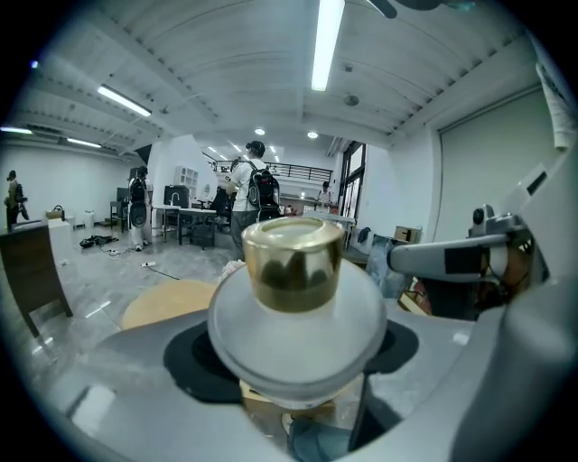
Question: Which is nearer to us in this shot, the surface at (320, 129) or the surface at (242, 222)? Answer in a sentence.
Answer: The surface at (242, 222) is closer to the camera.

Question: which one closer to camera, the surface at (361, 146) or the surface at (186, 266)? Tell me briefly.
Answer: The surface at (186, 266), it seems.

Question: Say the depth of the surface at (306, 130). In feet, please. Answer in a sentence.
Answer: The camera is 7.3 feet from the surface at (306, 130).

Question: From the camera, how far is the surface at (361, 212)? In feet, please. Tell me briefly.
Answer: Close to 11.0 feet.

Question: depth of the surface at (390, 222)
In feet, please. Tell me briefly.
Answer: Estimated at 7.1 feet.

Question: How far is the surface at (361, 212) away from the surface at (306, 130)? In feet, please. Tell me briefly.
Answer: About 7.8 feet, straight-line.

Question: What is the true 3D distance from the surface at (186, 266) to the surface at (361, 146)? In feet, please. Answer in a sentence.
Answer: It's about 18.9 feet.

